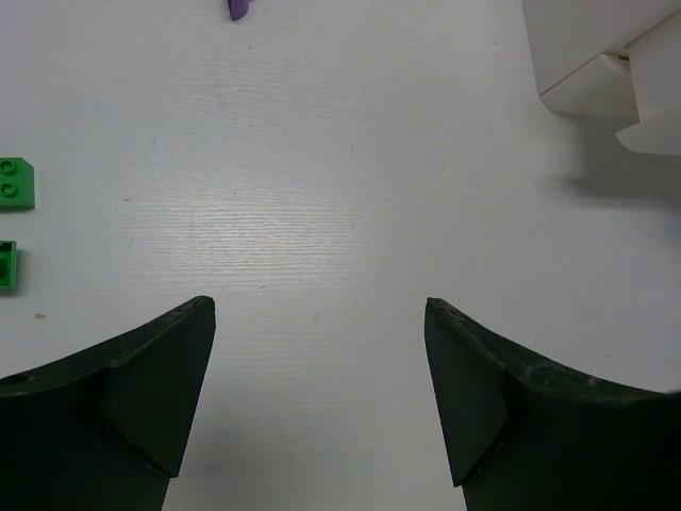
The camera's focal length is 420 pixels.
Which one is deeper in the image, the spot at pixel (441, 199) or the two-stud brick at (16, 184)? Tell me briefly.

That would be the spot at pixel (441, 199).

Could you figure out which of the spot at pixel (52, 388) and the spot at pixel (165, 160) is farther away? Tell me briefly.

The spot at pixel (165, 160), it's more distant.

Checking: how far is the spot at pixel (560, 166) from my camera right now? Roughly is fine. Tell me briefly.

I'd estimate 17 in.

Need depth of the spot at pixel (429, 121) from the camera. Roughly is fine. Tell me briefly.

Roughly 16 in from the viewpoint.

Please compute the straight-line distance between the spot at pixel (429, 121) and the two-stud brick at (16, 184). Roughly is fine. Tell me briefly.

Somewhere around 13 in.

